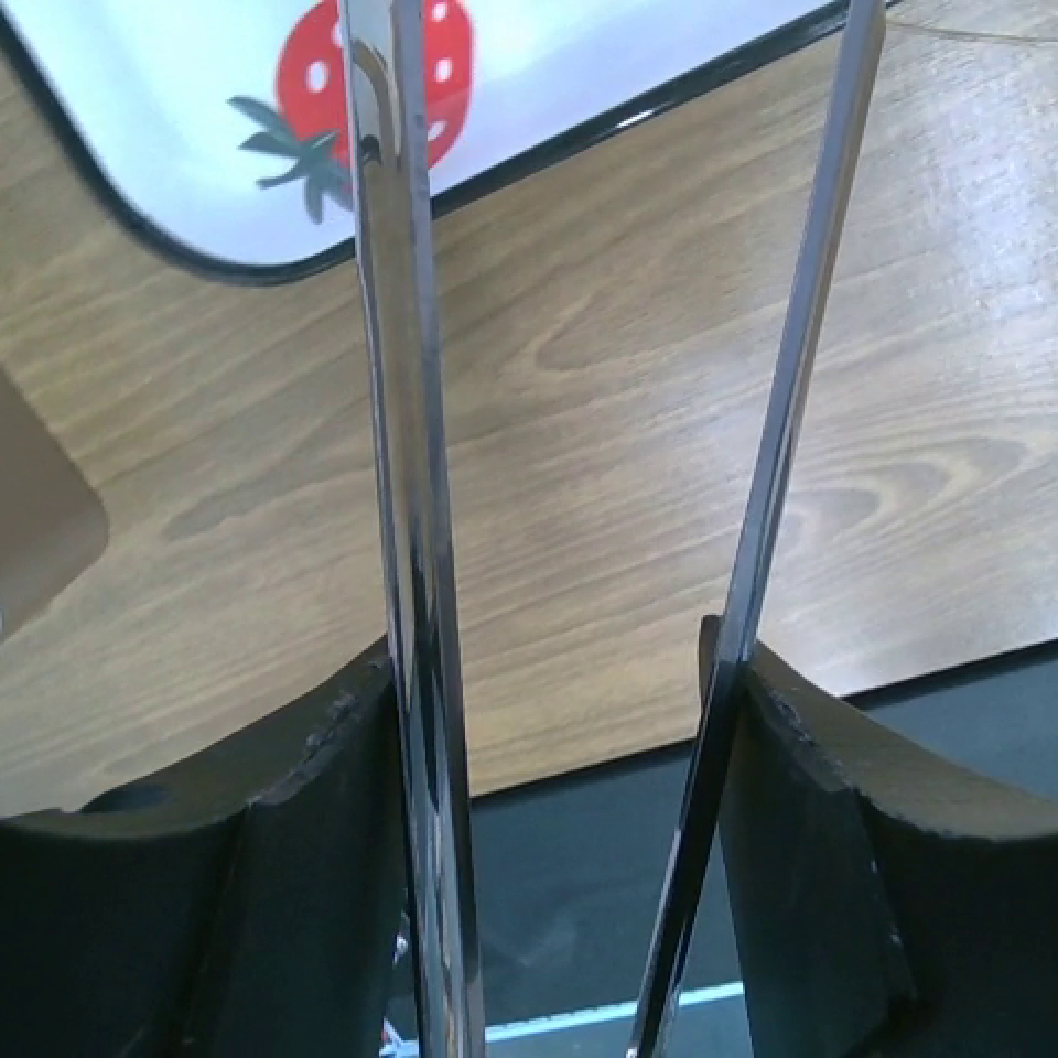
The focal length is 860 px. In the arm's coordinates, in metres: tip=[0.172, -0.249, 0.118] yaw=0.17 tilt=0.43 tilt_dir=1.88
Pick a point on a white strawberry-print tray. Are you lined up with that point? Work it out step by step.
White strawberry-print tray: at (203, 109)
Spot straight below the gripper: (594, 432)
Error right in the image ≈ -0.095 m
Error up in the image ≈ 0.084 m
Image right, in the arm's axes = (cos(yaw), sin(yaw)) = (cos(0.17), sin(0.17)) = (0.986, 0.169)
Image up, in the arm's axes = (-sin(yaw), cos(yaw)) = (-0.169, 0.986)
Move = error right × image right + error up × image up = -0.095 × (0.986, 0.169) + 0.084 × (-0.169, 0.986) = (-0.108, 0.067) m
Goal = tip + move = (0.172, -0.249) + (-0.108, 0.067) = (0.064, -0.182) m
Length of the move = √((-0.108)² + 0.067²) = 0.127 m
Lined up (within 0.02 m)? 0.127 ≥ 0.02, so no
